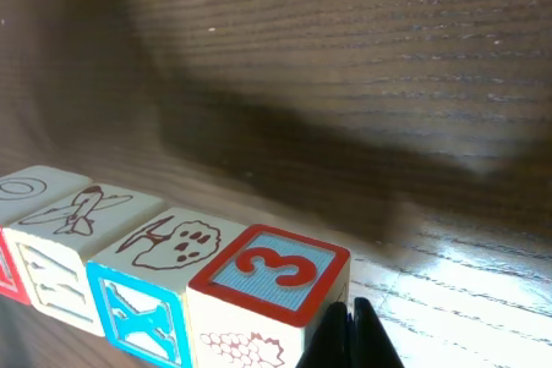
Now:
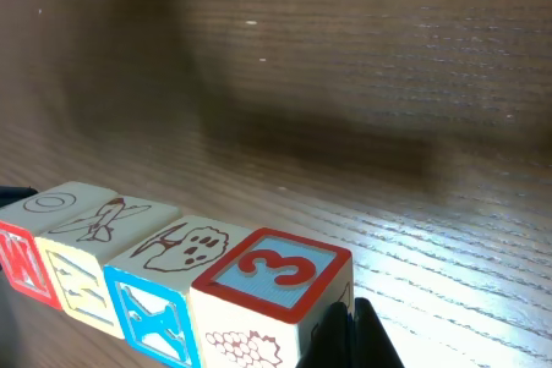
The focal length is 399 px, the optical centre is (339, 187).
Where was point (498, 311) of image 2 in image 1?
[512, 295]
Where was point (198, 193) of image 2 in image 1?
[168, 192]
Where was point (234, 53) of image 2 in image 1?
[184, 27]
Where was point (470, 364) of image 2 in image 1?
[487, 366]
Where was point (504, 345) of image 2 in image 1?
[525, 338]
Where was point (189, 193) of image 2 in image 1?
[159, 193]
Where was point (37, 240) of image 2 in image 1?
moved
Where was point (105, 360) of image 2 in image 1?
out of view
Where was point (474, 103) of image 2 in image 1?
[452, 34]
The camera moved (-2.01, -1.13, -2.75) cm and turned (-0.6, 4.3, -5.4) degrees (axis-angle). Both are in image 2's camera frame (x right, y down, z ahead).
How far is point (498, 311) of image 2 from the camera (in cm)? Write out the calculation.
Match in image 1: (512, 295)
Lens distortion: small
Without the rotation = (512, 295) rotated by (0.6, -4.3, 5.4) degrees = (467, 302)
Disparity in x = 467 - 498 = -31 px
Pixels from centre = 467 - 339 = 128 px
Depth = (focal length * move right - pixels from centre * move ahead) / disparity = (399 * (-2.01) - 128 * (-2.75)) / (-31) = (-801.99 - (-352)) / (-31) = -449.99 / (-31) = 14.5 cm
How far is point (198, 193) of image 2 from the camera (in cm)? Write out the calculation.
Match in image 1: (168, 192)
Lens distortion: small
Without the rotation = (168, 192) rotated by (0.6, -4.3, 5.4) degrees = (132, 170)
Disparity in x = 132 - 198 = -66 px
Pixels from centre = 132 - 339 = -207 px
Depth = (focal length * move right - pixels from centre * move ahead) / disparity = (399 * (-2.01) - (-207) * (-2.75)) / (-66) = (-801.99 - 569.25) / (-66) = -1371.24 / (-66) = 20.8 cm
